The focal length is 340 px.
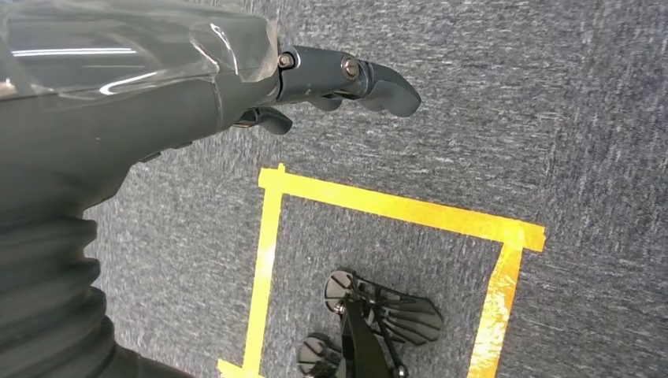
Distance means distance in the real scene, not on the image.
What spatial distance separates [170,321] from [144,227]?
7.35 inches

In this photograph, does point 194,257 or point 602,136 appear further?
point 194,257

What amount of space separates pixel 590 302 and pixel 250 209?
0.494 metres

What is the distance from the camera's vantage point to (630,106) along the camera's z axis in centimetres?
39.1

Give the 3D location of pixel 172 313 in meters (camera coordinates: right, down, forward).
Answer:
(-0.305, 0.230, 0.639)

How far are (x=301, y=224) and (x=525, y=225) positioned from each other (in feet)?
1.038

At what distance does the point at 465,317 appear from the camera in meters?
0.462

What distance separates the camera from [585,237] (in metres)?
0.410

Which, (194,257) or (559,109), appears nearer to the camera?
(559,109)

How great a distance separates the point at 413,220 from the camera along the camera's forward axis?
48.6 centimetres

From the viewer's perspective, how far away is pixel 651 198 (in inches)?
15.23

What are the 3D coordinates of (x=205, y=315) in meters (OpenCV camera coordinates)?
(-0.231, 0.223, 0.612)

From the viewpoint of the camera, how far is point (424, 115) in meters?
0.474

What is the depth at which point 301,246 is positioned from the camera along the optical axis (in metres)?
0.546

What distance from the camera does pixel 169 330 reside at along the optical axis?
0.642m

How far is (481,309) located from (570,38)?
35.8cm

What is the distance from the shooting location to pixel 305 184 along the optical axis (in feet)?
1.780

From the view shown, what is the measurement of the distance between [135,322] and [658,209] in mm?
850

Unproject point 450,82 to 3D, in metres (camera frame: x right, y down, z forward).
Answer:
(0.158, -0.148, 0.460)

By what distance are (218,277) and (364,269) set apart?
0.268 m
